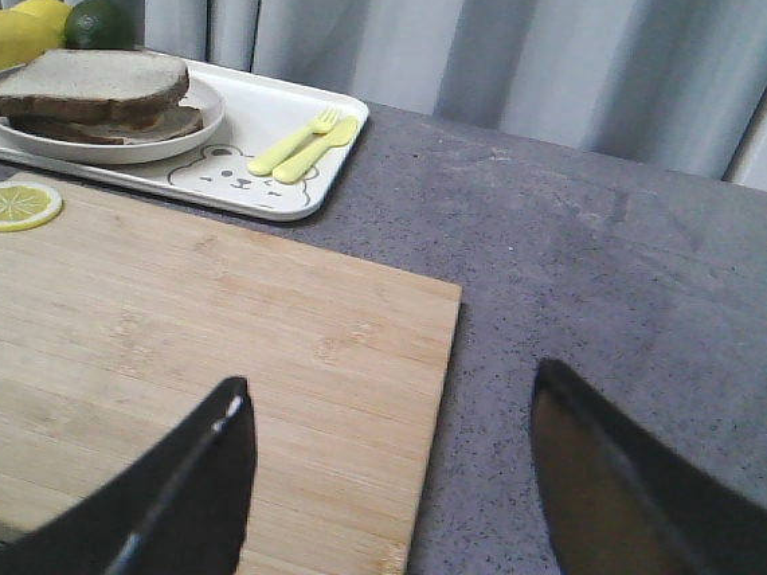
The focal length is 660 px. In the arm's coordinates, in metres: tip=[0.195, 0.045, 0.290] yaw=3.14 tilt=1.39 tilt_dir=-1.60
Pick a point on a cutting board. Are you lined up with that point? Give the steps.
Cutting board: at (104, 316)
Where the gripper would land if lowered vertically: below the image
Gap right in the image ≈ -0.139 m
Gap up in the image ≈ 0.207 m
Image right, in the arm's axes = (cos(yaw), sin(yaw)) = (cos(3.14), sin(3.14)) = (-1.000, 0.002)
Image up, in the arm's axes = (-sin(yaw), cos(yaw)) = (-0.002, -1.000)
Move = gap right × image right + gap up × image up = -0.139 × (-1.000, 0.002) + 0.207 × (-0.002, -1.000) = (0.139, -0.207) m
New position = tip + move = (0.195, 0.045) + (0.139, -0.207) = (0.334, -0.162) m
Length of the move = √(0.139² + (-0.207)²) = 0.249 m
Lined up (within 0.02 m)? 0.249 ≥ 0.02, so no
